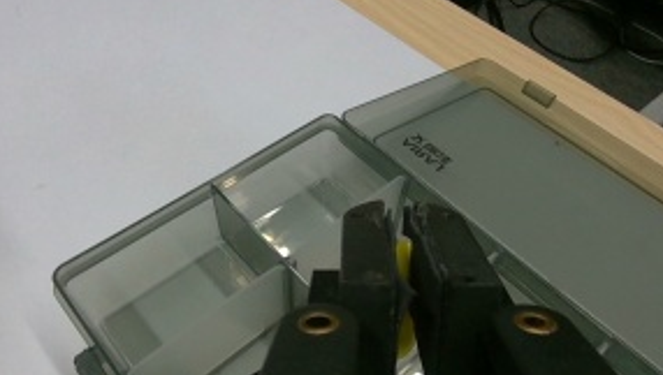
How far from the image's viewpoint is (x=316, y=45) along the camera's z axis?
0.333 meters

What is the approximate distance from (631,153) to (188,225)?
23.7 cm

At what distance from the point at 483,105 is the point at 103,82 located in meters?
0.220

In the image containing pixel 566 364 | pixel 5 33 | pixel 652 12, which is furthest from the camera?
pixel 652 12

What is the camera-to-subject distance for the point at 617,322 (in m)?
0.213

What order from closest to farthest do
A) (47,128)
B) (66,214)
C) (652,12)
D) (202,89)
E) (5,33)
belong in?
(66,214), (47,128), (202,89), (5,33), (652,12)

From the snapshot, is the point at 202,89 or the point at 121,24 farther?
the point at 121,24

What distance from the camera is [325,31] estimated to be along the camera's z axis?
0.343 metres

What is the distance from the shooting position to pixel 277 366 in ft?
0.200

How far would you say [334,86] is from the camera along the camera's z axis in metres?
0.308

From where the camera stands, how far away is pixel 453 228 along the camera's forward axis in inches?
3.67

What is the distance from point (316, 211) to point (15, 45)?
0.708 ft

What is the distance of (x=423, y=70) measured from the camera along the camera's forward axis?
323 mm

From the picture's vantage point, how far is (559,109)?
29.6 centimetres

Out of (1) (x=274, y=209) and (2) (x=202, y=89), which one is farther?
(2) (x=202, y=89)

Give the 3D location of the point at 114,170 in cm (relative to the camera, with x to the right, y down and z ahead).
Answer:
(-10.8, -0.8, 25.7)

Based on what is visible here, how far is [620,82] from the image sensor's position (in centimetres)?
138.5

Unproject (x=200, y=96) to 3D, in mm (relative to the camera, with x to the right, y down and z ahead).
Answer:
(-75, -52, 295)

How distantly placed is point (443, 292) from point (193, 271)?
0.167 meters

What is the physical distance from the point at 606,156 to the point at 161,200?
23.8cm

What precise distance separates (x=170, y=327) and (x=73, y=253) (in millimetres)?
59

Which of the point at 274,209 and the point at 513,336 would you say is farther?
the point at 274,209

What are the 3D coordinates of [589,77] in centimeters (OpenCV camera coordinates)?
(72.3, -30.8, 138.9)
